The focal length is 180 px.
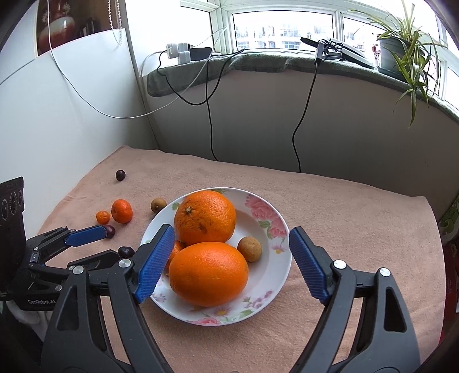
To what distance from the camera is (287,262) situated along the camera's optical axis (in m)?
0.157

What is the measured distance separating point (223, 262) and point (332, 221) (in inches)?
6.61

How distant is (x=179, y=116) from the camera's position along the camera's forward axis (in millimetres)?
493

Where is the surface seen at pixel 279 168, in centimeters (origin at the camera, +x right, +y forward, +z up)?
(13.2, 46.4, 3.5)

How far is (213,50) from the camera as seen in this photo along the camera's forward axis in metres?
0.899

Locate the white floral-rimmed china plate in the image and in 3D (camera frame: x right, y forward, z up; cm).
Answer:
(275, 275), at (4.5, 15.5, -9.4)

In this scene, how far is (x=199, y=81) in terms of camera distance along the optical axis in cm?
39.3

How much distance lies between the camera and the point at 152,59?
461mm

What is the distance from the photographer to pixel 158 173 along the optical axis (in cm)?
34.5

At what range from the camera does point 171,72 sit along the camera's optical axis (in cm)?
40.4

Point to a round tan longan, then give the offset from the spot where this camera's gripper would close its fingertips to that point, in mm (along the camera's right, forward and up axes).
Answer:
[249, 249], offset (19, 52, -37)

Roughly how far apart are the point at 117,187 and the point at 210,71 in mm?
345

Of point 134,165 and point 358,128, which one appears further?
point 134,165

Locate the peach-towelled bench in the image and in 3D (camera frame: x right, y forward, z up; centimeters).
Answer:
[358, 223], at (18.6, 20.2, -6.2)

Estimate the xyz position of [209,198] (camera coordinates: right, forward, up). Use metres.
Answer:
(-0.023, 0.193, -0.019)

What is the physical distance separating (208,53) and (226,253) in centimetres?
51.0

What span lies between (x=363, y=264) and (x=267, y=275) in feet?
0.428

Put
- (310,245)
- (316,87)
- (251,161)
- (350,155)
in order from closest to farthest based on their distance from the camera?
(310,245), (316,87), (350,155), (251,161)

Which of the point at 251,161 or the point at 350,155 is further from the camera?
the point at 251,161

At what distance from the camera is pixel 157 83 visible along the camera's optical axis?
1.443ft
